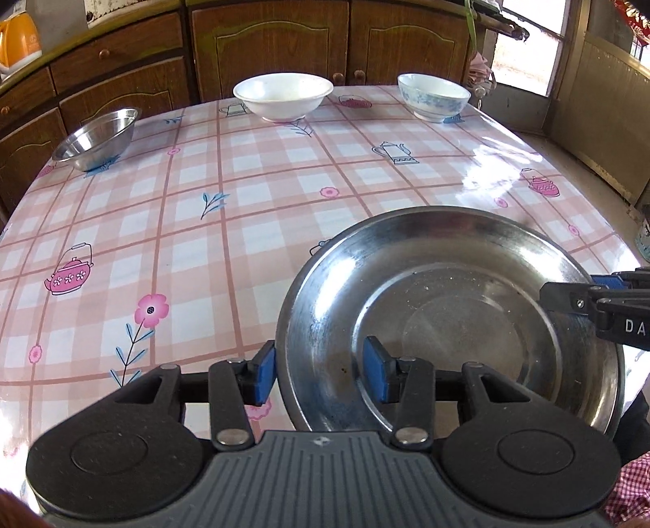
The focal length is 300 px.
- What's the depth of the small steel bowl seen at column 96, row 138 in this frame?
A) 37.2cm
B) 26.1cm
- A
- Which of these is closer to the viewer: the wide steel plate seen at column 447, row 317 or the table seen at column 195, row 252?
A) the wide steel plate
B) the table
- A
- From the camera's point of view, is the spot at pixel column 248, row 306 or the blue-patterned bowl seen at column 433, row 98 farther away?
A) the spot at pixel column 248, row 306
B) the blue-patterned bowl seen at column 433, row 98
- B
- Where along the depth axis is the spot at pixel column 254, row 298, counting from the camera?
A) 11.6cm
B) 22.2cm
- B
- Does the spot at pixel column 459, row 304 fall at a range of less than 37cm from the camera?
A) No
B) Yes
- B
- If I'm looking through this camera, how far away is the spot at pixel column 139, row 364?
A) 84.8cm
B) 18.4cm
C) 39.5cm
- B
